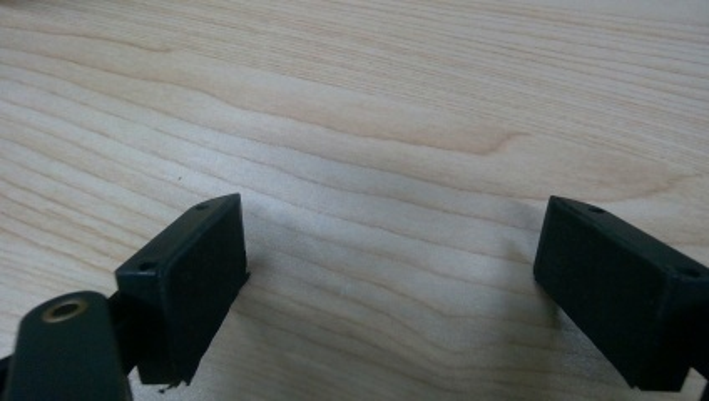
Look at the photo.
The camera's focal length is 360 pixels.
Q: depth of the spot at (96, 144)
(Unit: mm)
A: Around 122 millimetres.
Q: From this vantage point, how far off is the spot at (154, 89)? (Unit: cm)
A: Around 13.3 centimetres.
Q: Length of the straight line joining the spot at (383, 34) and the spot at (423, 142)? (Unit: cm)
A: Around 5.5 centimetres.
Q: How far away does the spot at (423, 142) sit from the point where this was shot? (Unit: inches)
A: Around 4.8 inches.
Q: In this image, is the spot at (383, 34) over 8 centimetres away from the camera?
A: Yep.
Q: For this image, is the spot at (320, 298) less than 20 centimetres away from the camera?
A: Yep.
